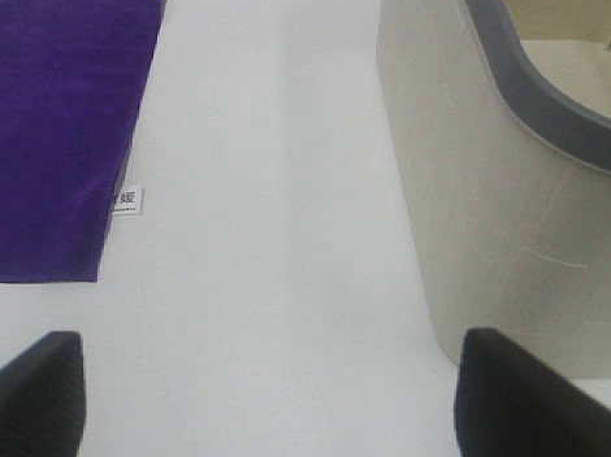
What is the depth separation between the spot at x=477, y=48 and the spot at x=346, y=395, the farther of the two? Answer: ~0.106 m
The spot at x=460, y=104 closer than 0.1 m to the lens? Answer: no
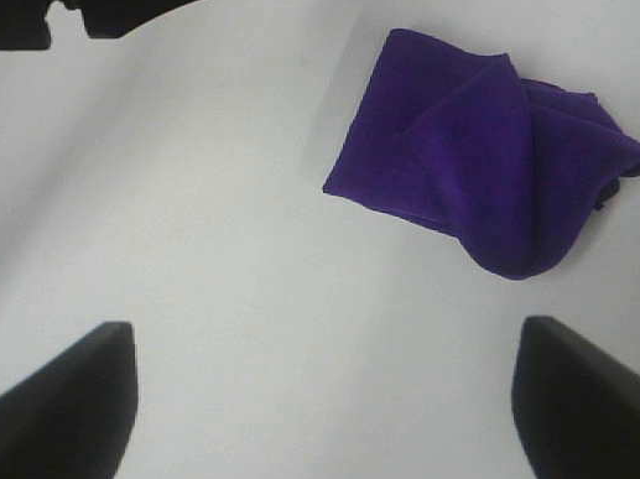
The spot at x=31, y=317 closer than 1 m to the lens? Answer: yes
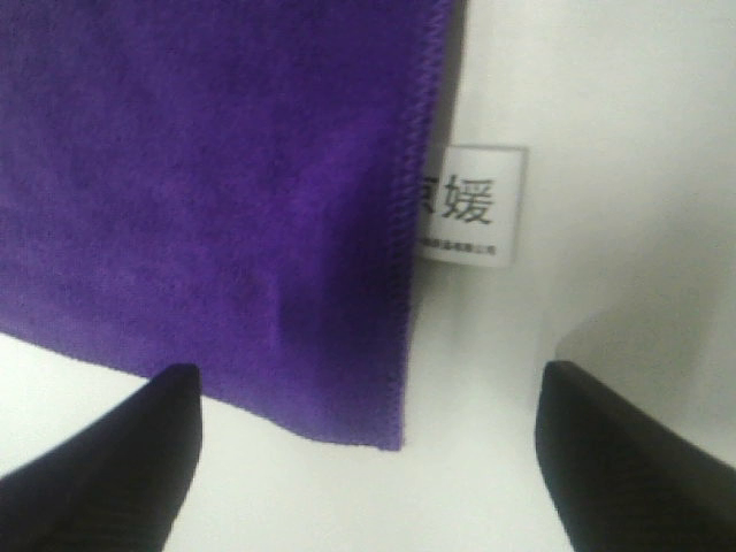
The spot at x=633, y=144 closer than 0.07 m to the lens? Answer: no
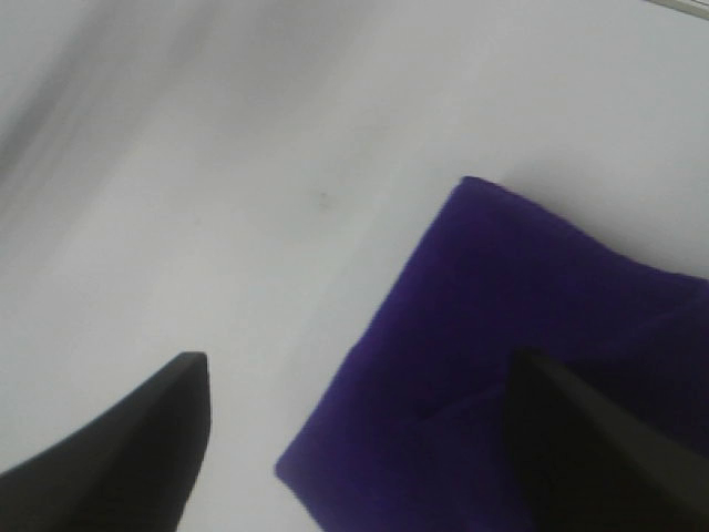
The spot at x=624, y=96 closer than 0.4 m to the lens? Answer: yes
